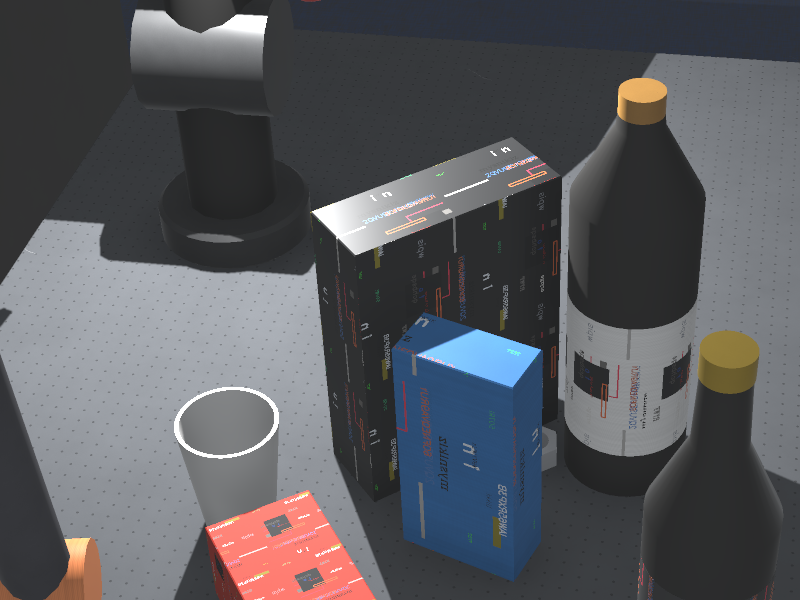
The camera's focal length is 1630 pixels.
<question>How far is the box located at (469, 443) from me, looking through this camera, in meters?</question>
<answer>1.05 m</answer>
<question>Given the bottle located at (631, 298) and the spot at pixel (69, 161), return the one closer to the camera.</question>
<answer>the bottle located at (631, 298)</answer>
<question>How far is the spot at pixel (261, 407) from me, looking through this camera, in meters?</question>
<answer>1.13 m</answer>
